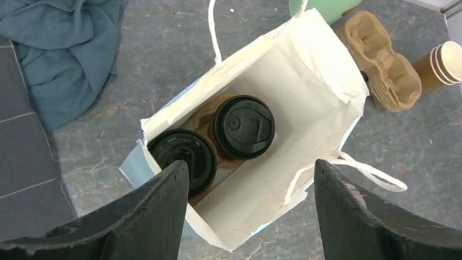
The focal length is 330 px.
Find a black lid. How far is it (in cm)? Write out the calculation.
Pixel: (243, 122)
Edges: (244, 96), (244, 158)
Apparent span = 158 - 96 = 62 px
True span ≈ 8.4 cm
Depth = focal length · true span / apparent span = 330 · 8.4 / 62 = 44.7 cm
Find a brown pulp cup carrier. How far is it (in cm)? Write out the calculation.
Pixel: (393, 82)
Edges: (355, 14), (407, 109)
Apparent span = √((407 - 355)² + (109 - 14)²) = 108 px
True span ≈ 21.4 cm
Depth = focal length · true span / apparent span = 330 · 21.4 / 108 = 65.4 cm
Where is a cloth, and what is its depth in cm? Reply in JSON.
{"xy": [50, 1], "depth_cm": 41.5}
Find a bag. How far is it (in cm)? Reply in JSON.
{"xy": [294, 68], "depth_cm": 40.0}
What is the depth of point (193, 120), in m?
0.47
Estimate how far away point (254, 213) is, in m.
0.29
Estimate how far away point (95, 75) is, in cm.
44.9
